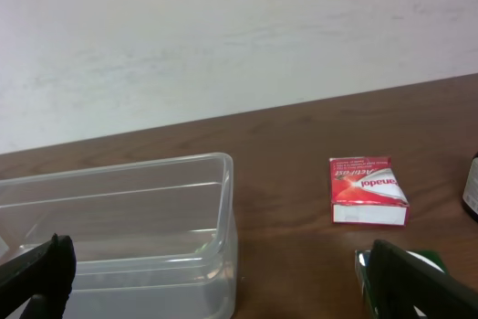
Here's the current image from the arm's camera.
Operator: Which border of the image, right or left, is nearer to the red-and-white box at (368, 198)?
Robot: Right
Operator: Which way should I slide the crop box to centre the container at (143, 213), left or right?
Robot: Left
